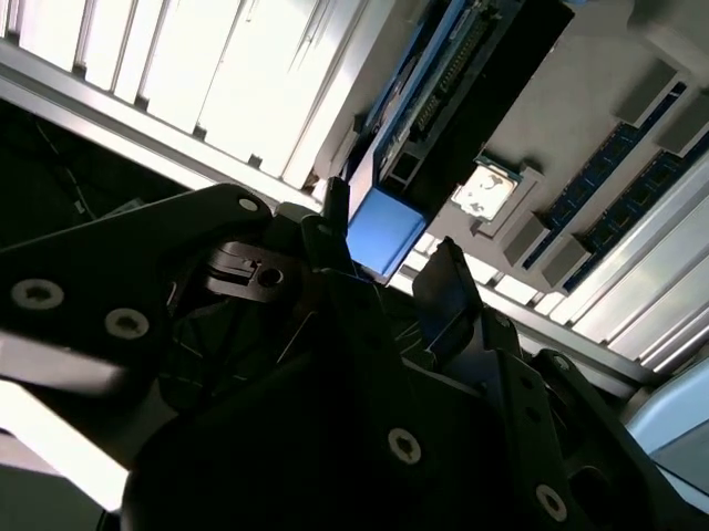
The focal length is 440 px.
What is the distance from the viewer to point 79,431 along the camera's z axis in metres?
0.060

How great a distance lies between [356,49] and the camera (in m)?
0.261

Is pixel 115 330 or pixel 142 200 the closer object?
pixel 115 330

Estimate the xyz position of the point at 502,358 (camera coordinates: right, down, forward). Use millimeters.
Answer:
(34, 22, 99)

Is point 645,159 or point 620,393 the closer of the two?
point 645,159

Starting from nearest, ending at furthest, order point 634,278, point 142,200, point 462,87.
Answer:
point 462,87, point 634,278, point 142,200

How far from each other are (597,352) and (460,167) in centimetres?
31.7

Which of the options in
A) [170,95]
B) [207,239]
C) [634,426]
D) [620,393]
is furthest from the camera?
[620,393]

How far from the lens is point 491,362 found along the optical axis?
10.0cm

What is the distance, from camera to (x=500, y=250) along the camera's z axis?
0.316m

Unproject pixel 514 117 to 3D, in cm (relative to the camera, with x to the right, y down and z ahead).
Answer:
(10.1, -9.1, 27.2)

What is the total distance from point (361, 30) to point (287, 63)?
0.160ft

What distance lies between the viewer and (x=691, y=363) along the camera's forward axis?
0.355 m

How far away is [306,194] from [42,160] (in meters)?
1.193

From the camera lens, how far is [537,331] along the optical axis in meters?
0.368

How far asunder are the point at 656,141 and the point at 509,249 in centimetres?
11.2

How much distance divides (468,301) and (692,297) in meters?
0.321

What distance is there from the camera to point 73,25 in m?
0.258

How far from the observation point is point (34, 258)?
0.067 metres

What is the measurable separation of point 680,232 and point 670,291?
2.07 inches

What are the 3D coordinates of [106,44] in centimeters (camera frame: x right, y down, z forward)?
(-14.9, -13.3, 26.3)

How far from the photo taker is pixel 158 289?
7.3cm

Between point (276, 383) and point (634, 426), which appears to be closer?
point (276, 383)
